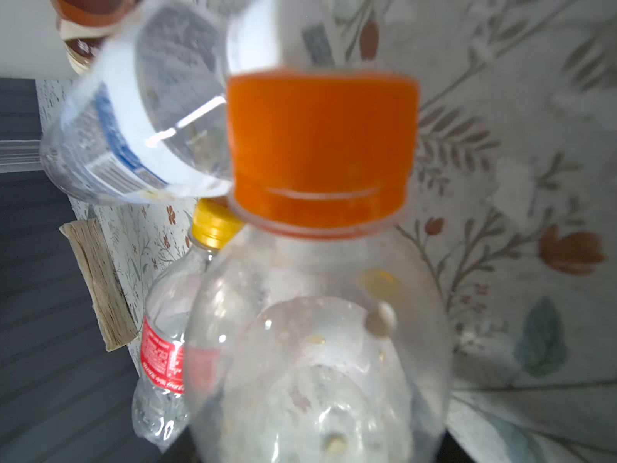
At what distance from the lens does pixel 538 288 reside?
71 millimetres

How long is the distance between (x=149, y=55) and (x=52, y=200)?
2.578ft

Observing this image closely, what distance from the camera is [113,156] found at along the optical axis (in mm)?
96

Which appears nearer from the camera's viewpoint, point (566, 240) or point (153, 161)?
point (566, 240)

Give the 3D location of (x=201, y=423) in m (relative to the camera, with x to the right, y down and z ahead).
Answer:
(-0.027, 0.045, 0.067)

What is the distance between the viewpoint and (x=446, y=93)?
0.247 ft

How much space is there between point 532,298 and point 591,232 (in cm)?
2.2

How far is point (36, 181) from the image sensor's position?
62.5 centimetres

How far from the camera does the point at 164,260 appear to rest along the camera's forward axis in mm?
290

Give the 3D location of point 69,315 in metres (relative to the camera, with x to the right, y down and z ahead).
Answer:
(-0.499, 0.164, 0.566)

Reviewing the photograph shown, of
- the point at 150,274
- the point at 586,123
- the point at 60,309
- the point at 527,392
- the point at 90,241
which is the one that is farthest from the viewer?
the point at 60,309

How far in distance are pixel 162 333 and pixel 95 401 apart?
1.948 ft

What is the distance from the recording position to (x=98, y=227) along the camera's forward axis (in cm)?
43.2

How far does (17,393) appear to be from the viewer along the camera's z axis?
485 mm

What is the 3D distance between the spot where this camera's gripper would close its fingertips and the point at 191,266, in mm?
83

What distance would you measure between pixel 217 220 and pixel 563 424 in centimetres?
14.5

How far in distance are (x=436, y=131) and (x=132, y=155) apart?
10.0cm

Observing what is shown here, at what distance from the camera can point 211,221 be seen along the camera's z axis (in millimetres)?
130

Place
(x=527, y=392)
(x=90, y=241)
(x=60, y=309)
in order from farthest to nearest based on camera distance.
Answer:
1. (x=60, y=309)
2. (x=90, y=241)
3. (x=527, y=392)

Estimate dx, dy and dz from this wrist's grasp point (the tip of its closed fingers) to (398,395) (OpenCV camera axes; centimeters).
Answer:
(2.3, -0.6, -2.3)

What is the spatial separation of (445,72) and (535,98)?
0.078ft

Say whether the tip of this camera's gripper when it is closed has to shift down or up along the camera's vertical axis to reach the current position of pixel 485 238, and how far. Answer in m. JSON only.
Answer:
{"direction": "up", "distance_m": 0.047}

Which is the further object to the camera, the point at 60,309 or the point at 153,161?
the point at 60,309

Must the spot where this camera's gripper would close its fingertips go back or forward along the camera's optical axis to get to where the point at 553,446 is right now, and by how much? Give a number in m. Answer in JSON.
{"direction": "back", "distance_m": 0.017}

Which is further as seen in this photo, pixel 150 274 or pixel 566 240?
pixel 150 274

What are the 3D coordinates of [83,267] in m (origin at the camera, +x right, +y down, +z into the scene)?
(-0.345, 0.052, 0.412)

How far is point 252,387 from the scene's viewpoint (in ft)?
0.24
